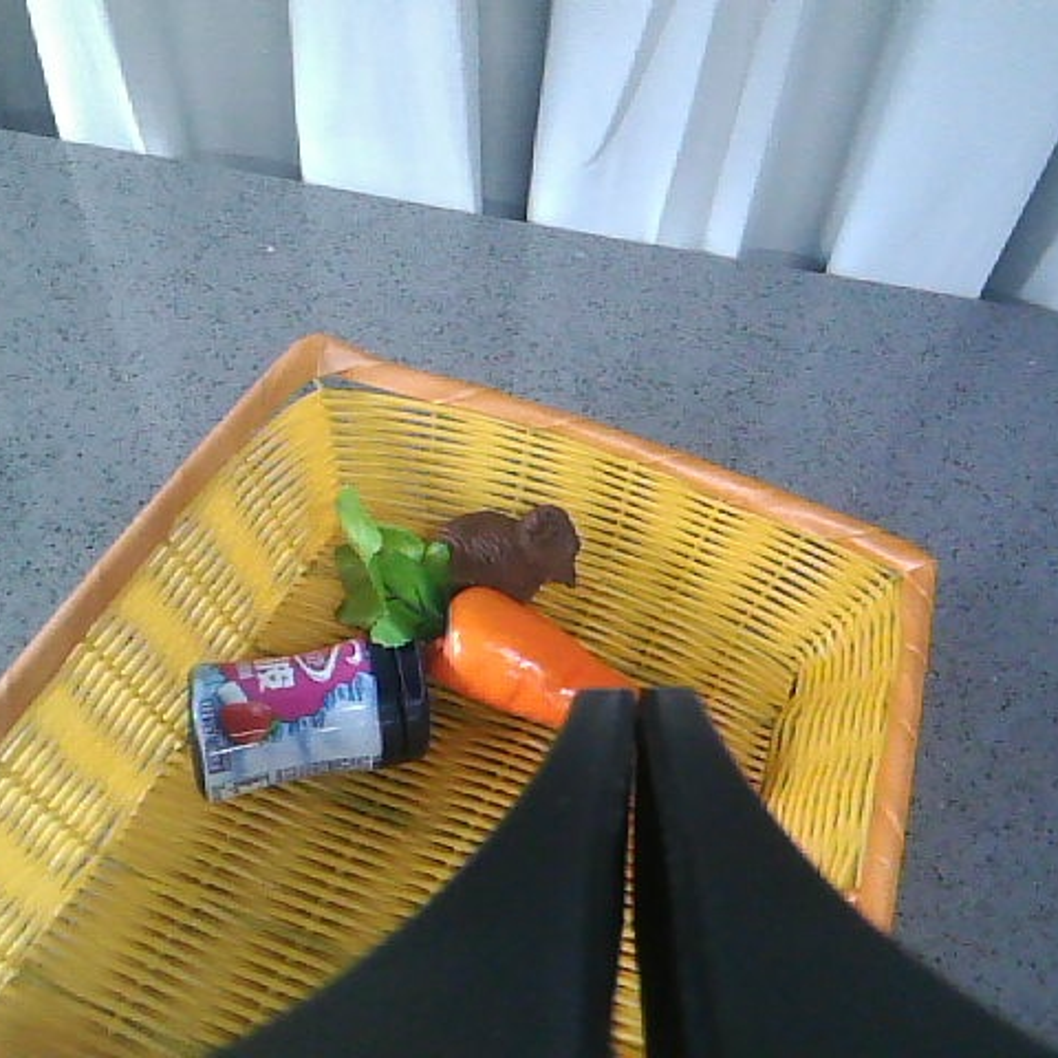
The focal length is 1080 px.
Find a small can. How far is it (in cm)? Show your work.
Pixel: (344, 706)
Endpoints: (191, 735), (426, 696)
Size in pixels = √((426 − 191)² + (735 − 696)²) = 238 px
True size ≈ 7.8 cm
Distance = focal length × true size ÷ size in pixels = 1080 × 7.8 ÷ 238 = 35.4 cm
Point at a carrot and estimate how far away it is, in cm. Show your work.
Pixel: (501, 651)
Endpoints: (510, 710), (551, 622)
Size in pixels = √((551 − 510)² + (710 − 622)²) = 97 px
True size ≈ 3.6 cm
Distance = focal length × true size ÷ size in pixels = 1080 × 3.6 ÷ 97 = 40.1 cm
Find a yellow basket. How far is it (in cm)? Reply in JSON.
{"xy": [124, 915], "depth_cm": 36.8}
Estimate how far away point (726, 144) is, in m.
0.606
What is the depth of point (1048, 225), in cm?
64.5
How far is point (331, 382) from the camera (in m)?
0.458
